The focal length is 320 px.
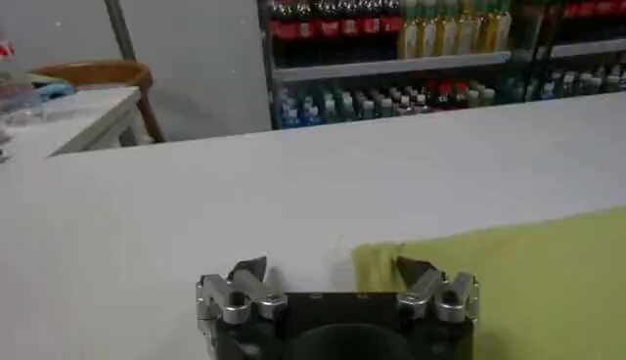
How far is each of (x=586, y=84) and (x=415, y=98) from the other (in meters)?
0.751

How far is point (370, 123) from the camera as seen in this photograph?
1.492 ft

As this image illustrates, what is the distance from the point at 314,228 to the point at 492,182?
0.182 metres

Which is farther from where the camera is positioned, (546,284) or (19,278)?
(19,278)

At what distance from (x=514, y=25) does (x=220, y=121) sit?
1.383 metres

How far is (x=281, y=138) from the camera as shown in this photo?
42.9 centimetres

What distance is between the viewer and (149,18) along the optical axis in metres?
1.461

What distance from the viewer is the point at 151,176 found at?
0.359 metres

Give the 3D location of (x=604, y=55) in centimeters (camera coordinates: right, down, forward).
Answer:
(135.4, -59.9, 149.6)

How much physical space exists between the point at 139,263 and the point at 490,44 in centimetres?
137.2

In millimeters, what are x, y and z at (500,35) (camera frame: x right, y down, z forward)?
(687, -547, 1181)

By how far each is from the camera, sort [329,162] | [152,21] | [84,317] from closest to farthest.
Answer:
[84,317] < [329,162] < [152,21]

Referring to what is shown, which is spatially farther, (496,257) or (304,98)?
(304,98)

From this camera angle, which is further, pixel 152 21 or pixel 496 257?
pixel 152 21

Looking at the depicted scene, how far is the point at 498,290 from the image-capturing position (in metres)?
0.203

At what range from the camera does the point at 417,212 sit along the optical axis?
10.90 inches

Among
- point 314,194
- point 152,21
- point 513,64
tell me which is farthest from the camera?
point 152,21

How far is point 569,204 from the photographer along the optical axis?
273 millimetres

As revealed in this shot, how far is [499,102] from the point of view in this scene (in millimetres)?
1323

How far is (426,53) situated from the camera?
3.822ft

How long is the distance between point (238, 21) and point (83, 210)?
1433 millimetres

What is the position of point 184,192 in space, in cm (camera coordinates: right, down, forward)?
(-13.1, 0.8, 32.7)

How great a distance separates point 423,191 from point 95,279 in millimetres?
278
